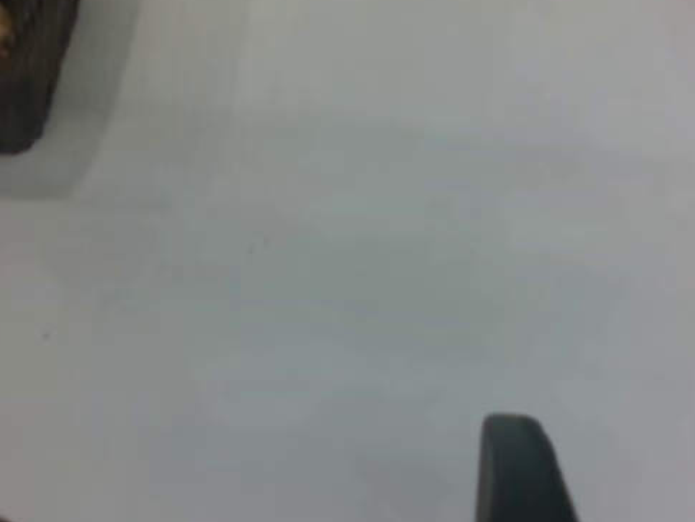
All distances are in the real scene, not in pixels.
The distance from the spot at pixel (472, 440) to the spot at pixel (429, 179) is 0.150 m.
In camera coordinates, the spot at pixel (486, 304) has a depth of 0.463 m.
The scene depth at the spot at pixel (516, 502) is 0.100 m.
